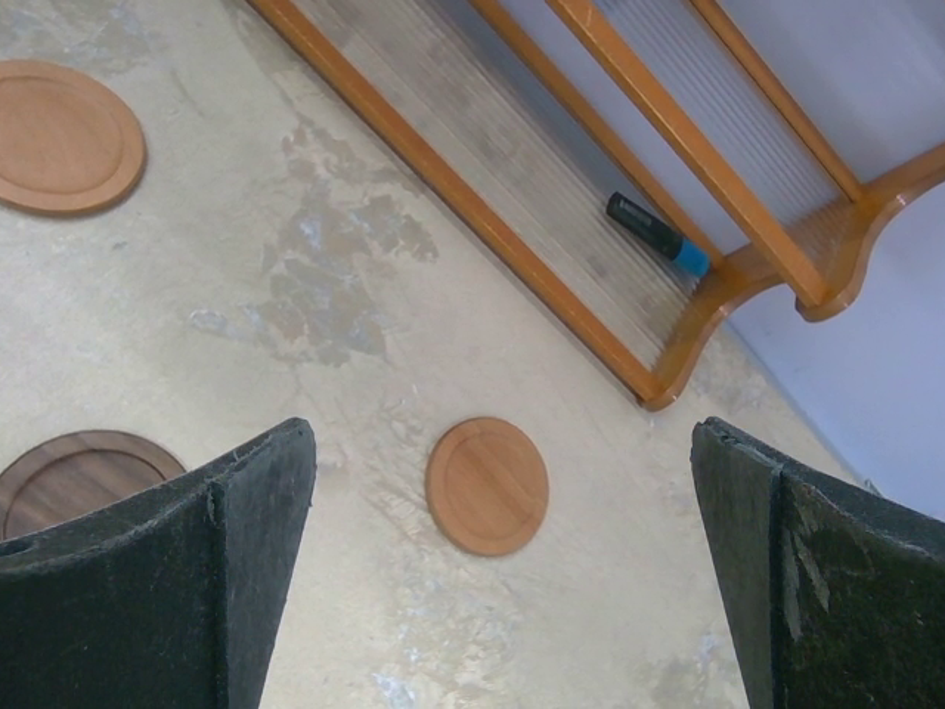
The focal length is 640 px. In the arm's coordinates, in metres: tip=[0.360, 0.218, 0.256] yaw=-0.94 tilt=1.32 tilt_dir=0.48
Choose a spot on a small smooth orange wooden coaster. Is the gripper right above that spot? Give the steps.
Small smooth orange wooden coaster: at (486, 466)
Spot straight below the gripper: (274, 538)
Offset right in the picture ≈ 0.128 m
Offset up in the picture ≈ 0.054 m
Picture right, in the arm's axes = (cos(yaw), sin(yaw)) = (cos(-0.94), sin(-0.94)) = (0.590, -0.808)
Picture up, in the arm's axes = (-sin(yaw), cos(yaw)) = (0.808, 0.590)
Move = offset right * picture right + offset up * picture up = 0.128 * (0.590, -0.808) + 0.054 * (0.808, 0.590) = (0.119, -0.072) m
Goal = tip + move = (0.360, 0.218) + (0.119, -0.072) = (0.479, 0.146) m
Distance to move = sqrt(0.119^2 + (-0.072)^2) = 0.139 m
Lined up (within 0.02 m)? 0.139 >= 0.02, so no
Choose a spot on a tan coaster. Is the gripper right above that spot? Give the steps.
Tan coaster: at (43, 141)
Spot straight below the gripper: (274, 538)
Offset right in the picture ≈ -0.149 m
Offset up in the picture ≈ 0.194 m
Picture right, in the arm's axes = (cos(yaw), sin(yaw)) = (cos(-0.94), sin(-0.94)) = (0.590, -0.808)
Picture up, in the arm's axes = (-sin(yaw), cos(yaw)) = (0.808, 0.590)
Move = offset right * picture right + offset up * picture up = -0.149 * (0.590, -0.808) + 0.194 * (0.808, 0.590) = (0.069, 0.235) m
Goal = tip + move = (0.360, 0.218) + (0.069, 0.235) = (0.429, 0.453) m
Distance to move = sqrt(0.069^2 + 0.235^2) = 0.245 m
Lined up (within 0.02 m)? 0.245 >= 0.02, so no
